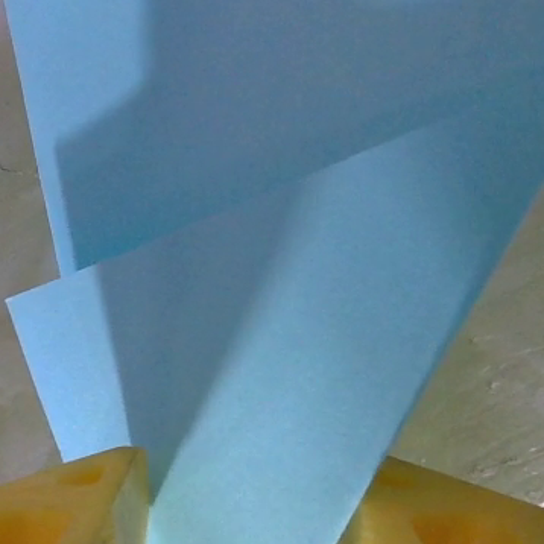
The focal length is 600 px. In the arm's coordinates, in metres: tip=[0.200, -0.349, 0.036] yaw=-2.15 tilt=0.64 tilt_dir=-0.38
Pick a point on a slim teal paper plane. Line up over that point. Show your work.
Slim teal paper plane: at (307, 102)
Going straight down, the gripper lands at: (237, 441)
Error right in the image ≈ 0.011 m
Error up in the image ≈ 0.061 m
Image right, in the arm's axes = (cos(yaw), sin(yaw)) = (cos(-2.15), sin(-2.15)) = (-0.547, -0.837)
Image up, in the arm's axes = (-sin(yaw), cos(yaw)) = (0.837, -0.547)
Move = error right · image right + error up · image up = 0.011 · (-0.547, -0.837) + 0.061 · (0.837, -0.547) = (0.045, -0.043) m
New position = tip + move = (0.200, -0.349) + (0.045, -0.043) = (0.245, -0.392) m
Length of the move = √(0.045² + (-0.043)²) = 0.062 m
Lined up to begin with (within 0.02 m)? 0.062 ≥ 0.02, so no
